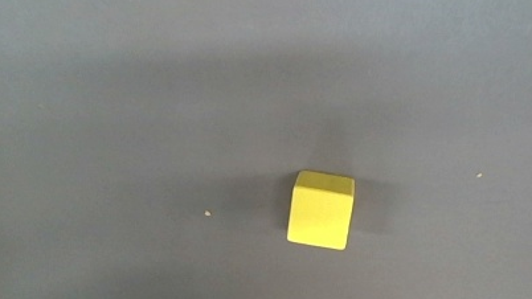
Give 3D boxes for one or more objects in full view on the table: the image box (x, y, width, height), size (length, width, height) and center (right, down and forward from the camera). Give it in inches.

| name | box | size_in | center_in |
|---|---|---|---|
| yellow cube | [287, 171, 68, 79] | [2.1, 1.9, 1.9] | [1.9, 1.9, 17.0] |

